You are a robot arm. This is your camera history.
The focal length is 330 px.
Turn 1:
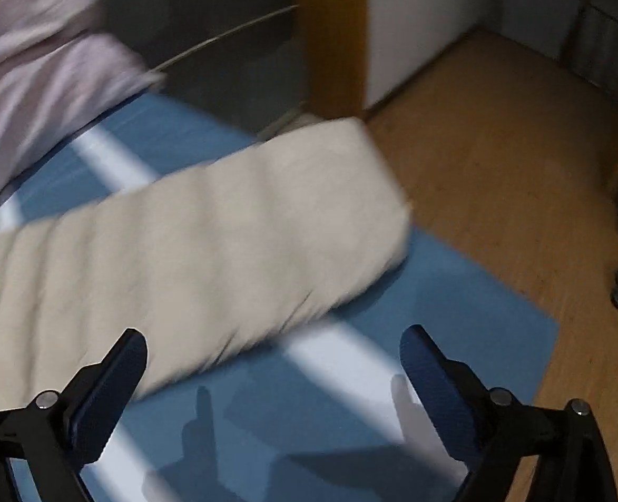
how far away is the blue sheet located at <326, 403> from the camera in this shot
The blue sheet located at <326, 403> appears at a camera distance of 14.4 centimetres.
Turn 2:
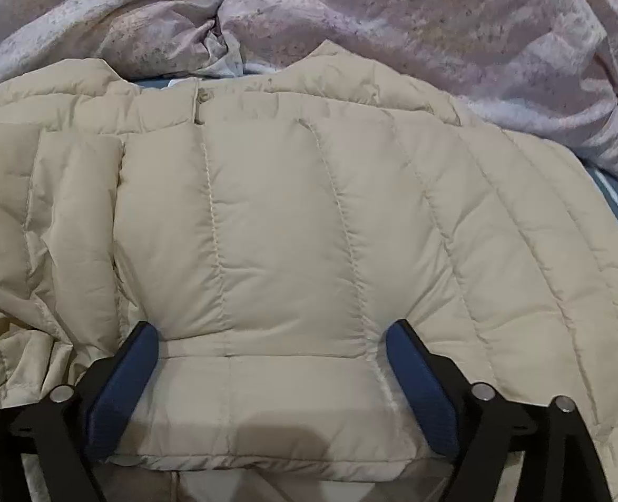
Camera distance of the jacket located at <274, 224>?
The jacket located at <274, 224> sits 12.5 centimetres from the camera.
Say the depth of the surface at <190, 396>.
The image puts the surface at <190, 396> at a depth of 8.0 centimetres.
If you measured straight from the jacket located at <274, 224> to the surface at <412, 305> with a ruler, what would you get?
The jacket located at <274, 224> and the surface at <412, 305> are 6.0 centimetres apart.
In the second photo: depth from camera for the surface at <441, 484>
The surface at <441, 484> has a depth from the camera of 7.3 centimetres.
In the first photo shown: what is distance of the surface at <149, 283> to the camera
Relative to the camera, the surface at <149, 283> sits at a depth of 14.9 centimetres.
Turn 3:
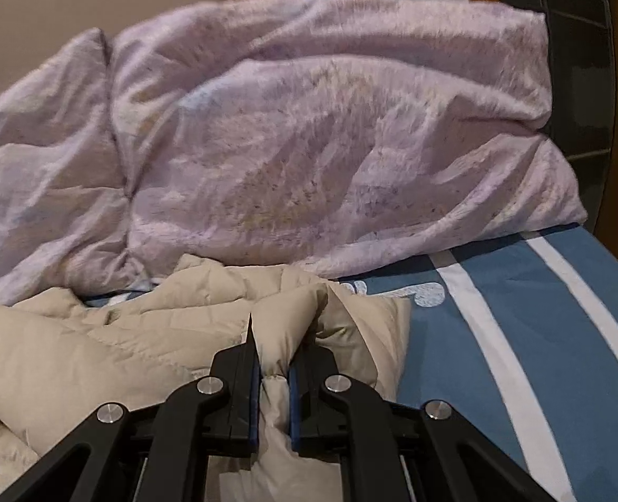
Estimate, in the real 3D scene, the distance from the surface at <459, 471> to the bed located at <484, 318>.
A straight line from the surface at <459, 471> to the bed located at <484, 318> would be 24.8 centimetres long.
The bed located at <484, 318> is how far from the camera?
Seen from the camera, the bed located at <484, 318> lies at a depth of 26.0 centimetres.
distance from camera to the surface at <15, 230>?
The distance from the camera to the surface at <15, 230> is 32.4 centimetres.
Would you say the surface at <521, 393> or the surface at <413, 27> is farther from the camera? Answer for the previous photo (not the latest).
Given the surface at <521, 393> and the surface at <413, 27>, the farther one from the lens is the surface at <413, 27>.
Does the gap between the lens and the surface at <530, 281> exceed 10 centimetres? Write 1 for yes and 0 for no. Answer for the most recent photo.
1
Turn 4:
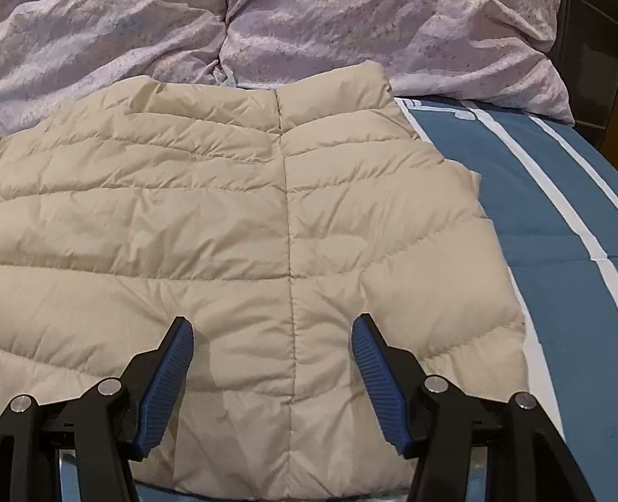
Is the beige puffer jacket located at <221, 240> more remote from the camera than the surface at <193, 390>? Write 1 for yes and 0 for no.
1
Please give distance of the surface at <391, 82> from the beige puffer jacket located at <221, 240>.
As the crow flies, the surface at <391, 82> to the beige puffer jacket located at <221, 240> is 37.3 centimetres.
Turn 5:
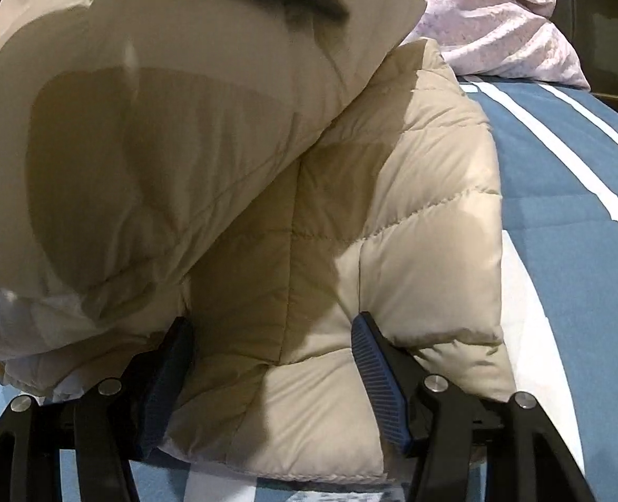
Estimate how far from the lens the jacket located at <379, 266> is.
The jacket located at <379, 266> is at a depth of 11.1 centimetres.
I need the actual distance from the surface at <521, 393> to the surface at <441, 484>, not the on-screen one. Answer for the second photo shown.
The distance of the surface at <521, 393> from the surface at <441, 484> is about 4.7 centimetres.
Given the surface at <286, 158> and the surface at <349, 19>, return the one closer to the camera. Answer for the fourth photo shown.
Between the surface at <286, 158> and the surface at <349, 19>, the one more in the foreground is the surface at <286, 158>.
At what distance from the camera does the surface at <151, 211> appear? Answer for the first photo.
The depth of the surface at <151, 211> is 17.5 centimetres.
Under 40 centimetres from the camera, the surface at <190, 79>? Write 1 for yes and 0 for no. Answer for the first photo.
0
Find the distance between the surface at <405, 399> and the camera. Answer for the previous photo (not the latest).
The surface at <405, 399> has a depth from the camera of 7.4 centimetres.
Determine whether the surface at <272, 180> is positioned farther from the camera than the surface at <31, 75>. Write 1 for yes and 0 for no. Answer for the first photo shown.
0
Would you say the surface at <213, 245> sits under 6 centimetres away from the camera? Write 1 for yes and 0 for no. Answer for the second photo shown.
0
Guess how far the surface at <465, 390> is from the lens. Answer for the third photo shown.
The distance between the camera and the surface at <465, 390> comes out to 21.1 centimetres.
